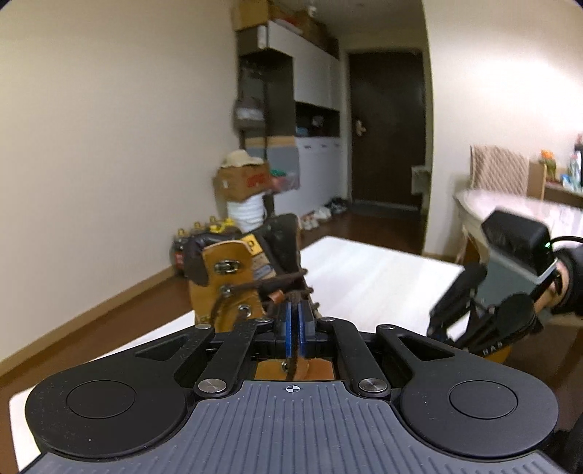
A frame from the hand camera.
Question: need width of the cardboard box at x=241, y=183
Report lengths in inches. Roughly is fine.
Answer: From the image, the width of the cardboard box at x=241, y=183 is estimated at 10in.

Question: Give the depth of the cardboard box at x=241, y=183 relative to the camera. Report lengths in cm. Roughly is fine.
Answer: The cardboard box at x=241, y=183 appears at a camera distance of 200cm.

